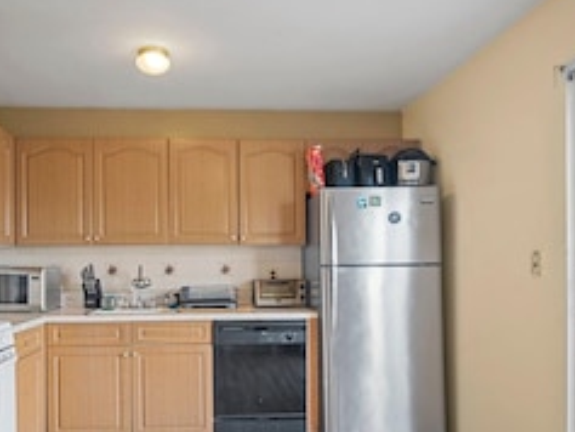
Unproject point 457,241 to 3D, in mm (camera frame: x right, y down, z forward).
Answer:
(1003, 189, 3660)

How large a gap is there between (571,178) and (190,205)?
240 centimetres

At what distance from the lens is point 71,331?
3.50 metres

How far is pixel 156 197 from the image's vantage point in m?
4.07

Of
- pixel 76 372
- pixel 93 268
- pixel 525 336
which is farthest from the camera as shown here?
pixel 93 268

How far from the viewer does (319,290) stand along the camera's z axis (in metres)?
3.72

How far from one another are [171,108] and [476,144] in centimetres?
210

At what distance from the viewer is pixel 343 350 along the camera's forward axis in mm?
3594

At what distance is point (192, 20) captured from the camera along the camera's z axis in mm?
2881

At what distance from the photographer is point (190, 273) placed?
4266mm

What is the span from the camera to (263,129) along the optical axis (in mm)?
4377

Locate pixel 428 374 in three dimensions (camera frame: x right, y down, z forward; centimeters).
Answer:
(85, 102, 361)

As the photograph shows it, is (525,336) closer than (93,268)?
Yes

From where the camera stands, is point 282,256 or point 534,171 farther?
point 282,256

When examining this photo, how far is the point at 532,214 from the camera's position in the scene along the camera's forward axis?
9.58 ft

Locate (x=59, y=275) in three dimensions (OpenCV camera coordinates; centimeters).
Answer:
(-166, 44, 393)

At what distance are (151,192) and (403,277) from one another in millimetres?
1828

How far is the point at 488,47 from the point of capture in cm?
339

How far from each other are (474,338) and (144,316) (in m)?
2.01

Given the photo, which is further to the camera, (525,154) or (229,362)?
(229,362)

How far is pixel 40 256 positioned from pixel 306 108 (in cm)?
227

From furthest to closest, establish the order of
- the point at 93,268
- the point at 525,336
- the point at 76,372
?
1. the point at 93,268
2. the point at 76,372
3. the point at 525,336

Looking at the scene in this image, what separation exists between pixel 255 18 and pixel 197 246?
186cm
